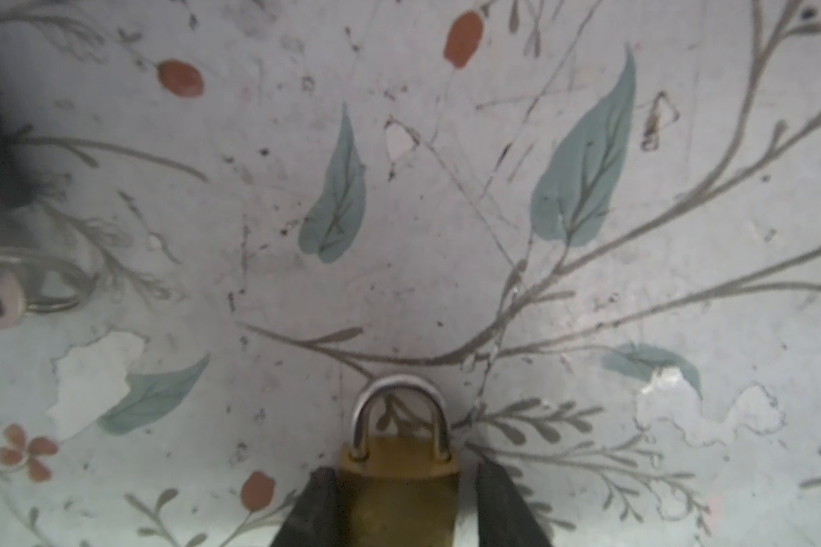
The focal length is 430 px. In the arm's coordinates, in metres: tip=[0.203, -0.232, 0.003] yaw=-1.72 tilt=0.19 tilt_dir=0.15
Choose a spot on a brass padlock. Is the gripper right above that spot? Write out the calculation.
Brass padlock: pixel (399, 476)
Spot straight below the gripper: (408, 493)
Gap right in the picture ≈ -0.001 m
Gap up in the picture ≈ 0.010 m
Picture right, in the arm's axes = (cos(yaw), sin(yaw)) = (cos(-1.72), sin(-1.72)) = (-0.149, -0.989)
Picture up, in the arm's axes = (-sin(yaw), cos(yaw)) = (0.989, -0.149)
Move = gap right × picture right + gap up × picture up = -0.001 × (-0.149, -0.989) + 0.010 × (0.989, -0.149) = (0.010, -0.001) m
New position = tip + move = (0.203, -0.232) + (0.010, -0.001) = (0.213, -0.233) m
Distance to move = √(0.010² + (-0.001)²) = 0.010 m
Lined up (within 0.02 m)? 0.010 < 0.02, so yes
